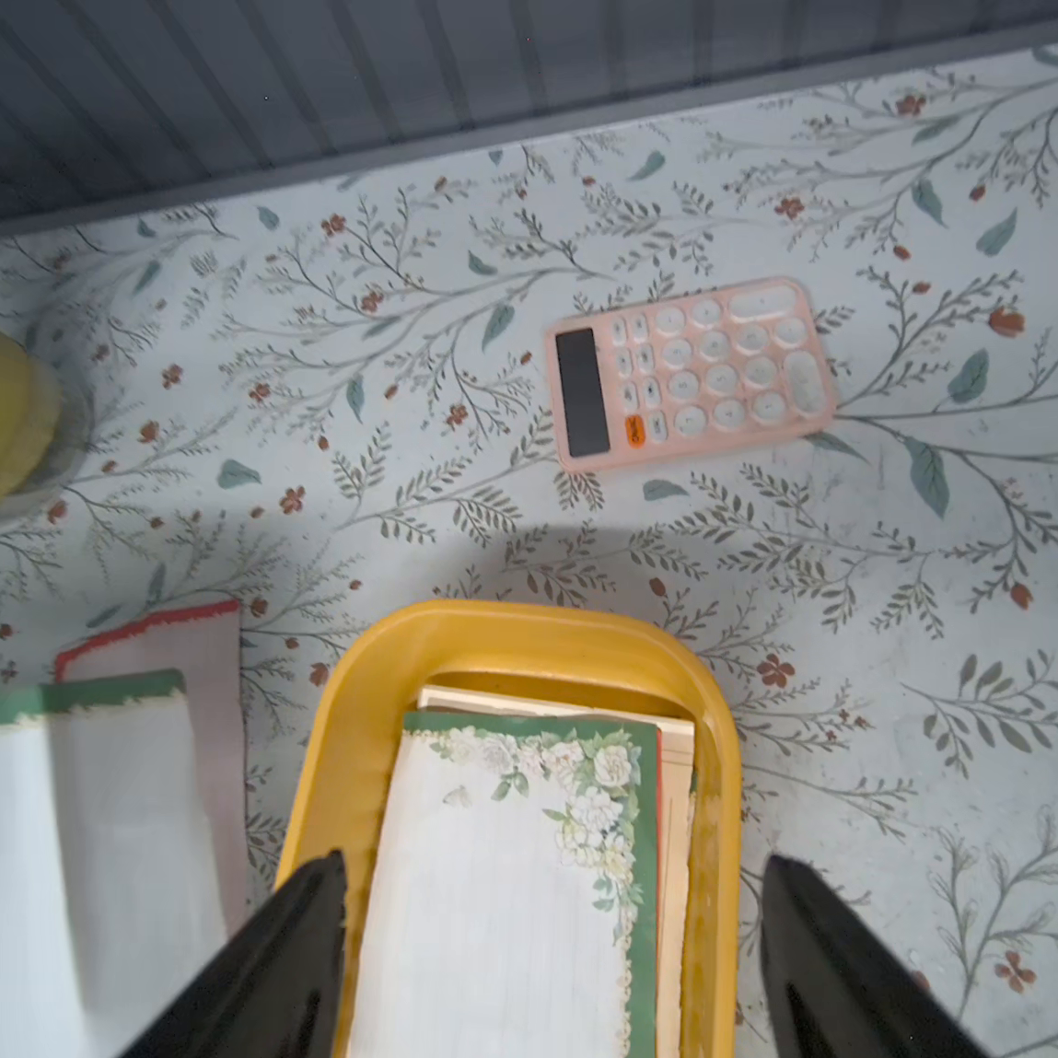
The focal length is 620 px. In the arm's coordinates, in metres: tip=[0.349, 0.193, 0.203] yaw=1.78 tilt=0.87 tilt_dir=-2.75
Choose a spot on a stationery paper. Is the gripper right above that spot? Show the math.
Stationery paper: pixel (504, 995)
Where the gripper would land: (651, 849)
Error right in the image ~ -0.061 m
Error up in the image ~ -0.051 m
Image right, in the arm's axes = (cos(yaw), sin(yaw)) = (cos(1.78), sin(1.78)) = (-0.208, 0.978)
Image up, in the arm's axes = (-sin(yaw), cos(yaw)) = (-0.978, -0.208)
Move = error right * image right + error up * image up = -0.061 * (-0.208, 0.978) + (-0.051) * (-0.978, -0.208) = (0.063, -0.049) m
New position = tip + move = (0.349, 0.193) + (0.063, -0.049) = (0.412, 0.144) m
Length of the move = sqrt(0.063**2 + (-0.049)**2) = 0.080 m
Lined up (within 0.02 m)? 0.080 >= 0.02, so no
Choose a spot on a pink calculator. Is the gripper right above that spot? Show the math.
Pink calculator: pixel (693, 374)
Where the gripper would land: (651, 849)
Error right in the image ~ 0.032 m
Error up in the image ~ 0.212 m
Image right, in the arm's axes = (cos(yaw), sin(yaw)) = (cos(1.78), sin(1.78)) = (-0.208, 0.978)
Image up, in the arm's axes = (-sin(yaw), cos(yaw)) = (-0.978, -0.208)
Move = error right * image right + error up * image up = 0.032 * (-0.208, 0.978) + 0.212 * (-0.978, -0.208) = (-0.214, -0.013) m
New position = tip + move = (0.349, 0.193) + (-0.214, -0.013) = (0.135, 0.180) m
Length of the move = sqrt((-0.214)**2 + (-0.013)**2) = 0.214 m
Lined up (within 0.02 m)? 0.214 >= 0.02, so no
